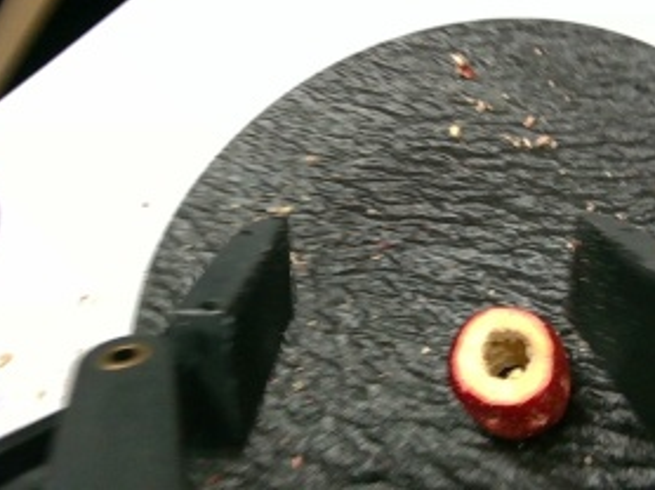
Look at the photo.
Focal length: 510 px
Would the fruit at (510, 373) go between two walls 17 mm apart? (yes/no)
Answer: no
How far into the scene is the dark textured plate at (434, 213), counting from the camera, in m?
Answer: 0.182 m
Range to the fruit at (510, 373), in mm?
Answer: 126 mm
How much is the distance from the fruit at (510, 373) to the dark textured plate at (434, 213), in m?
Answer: 0.069 m
